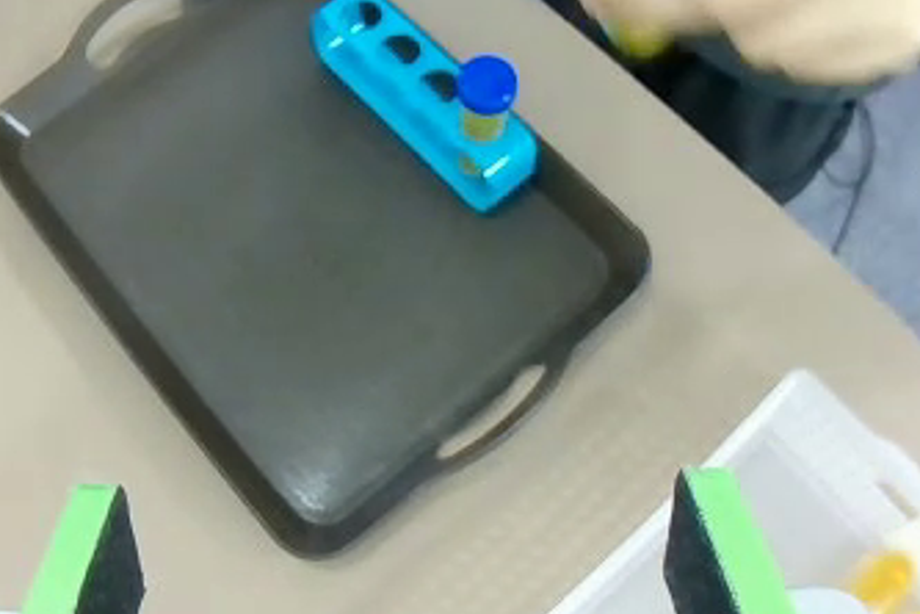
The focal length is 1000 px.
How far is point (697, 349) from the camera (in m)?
0.598
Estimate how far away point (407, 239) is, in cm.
63.7
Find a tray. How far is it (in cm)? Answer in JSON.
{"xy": [341, 327], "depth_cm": 61.5}
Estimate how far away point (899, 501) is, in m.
0.501
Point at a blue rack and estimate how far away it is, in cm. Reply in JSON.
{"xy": [371, 45], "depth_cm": 63.7}
